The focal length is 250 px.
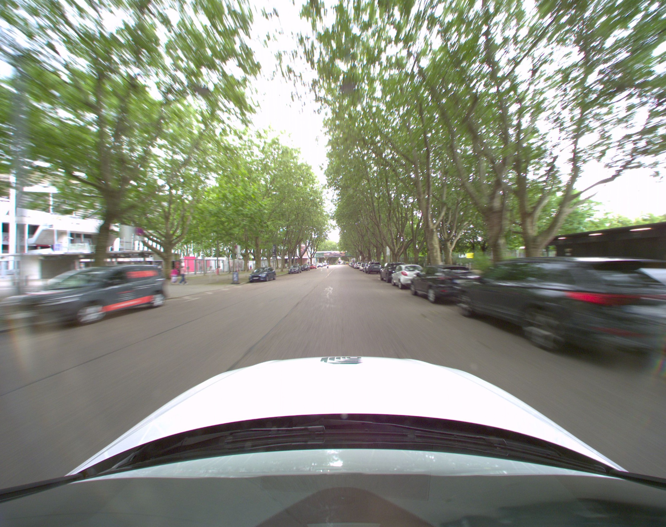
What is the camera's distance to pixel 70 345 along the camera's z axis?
17.4 feet

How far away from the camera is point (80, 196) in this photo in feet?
64.8

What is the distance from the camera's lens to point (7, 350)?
515 cm

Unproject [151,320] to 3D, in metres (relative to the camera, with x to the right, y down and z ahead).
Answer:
(-5.66, 1.75, 7.57)

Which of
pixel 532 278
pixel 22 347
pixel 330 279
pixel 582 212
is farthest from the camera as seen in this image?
pixel 582 212

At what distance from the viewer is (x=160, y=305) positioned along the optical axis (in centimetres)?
1023

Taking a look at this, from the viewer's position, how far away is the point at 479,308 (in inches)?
252

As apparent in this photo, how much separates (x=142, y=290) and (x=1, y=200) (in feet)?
50.2

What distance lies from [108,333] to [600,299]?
10.0 meters

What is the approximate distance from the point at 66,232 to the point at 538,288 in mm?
88909

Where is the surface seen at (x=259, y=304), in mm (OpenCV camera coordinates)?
(-3121, 1655, 9977)

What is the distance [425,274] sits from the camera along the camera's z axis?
10.8 meters

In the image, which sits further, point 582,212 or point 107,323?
point 582,212

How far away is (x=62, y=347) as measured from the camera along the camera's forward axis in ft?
17.1

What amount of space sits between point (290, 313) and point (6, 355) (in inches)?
229

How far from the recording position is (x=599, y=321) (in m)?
3.64

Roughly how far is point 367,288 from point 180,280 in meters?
16.9

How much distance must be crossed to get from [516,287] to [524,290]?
20 centimetres

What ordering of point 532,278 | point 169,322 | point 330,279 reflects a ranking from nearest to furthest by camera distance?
point 532,278 → point 169,322 → point 330,279

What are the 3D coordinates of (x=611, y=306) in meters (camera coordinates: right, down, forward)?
(4.00, 0.64, 3.64)

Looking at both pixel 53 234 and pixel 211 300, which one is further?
pixel 53 234

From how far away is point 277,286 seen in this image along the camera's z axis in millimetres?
17494

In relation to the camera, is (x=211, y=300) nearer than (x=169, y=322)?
No
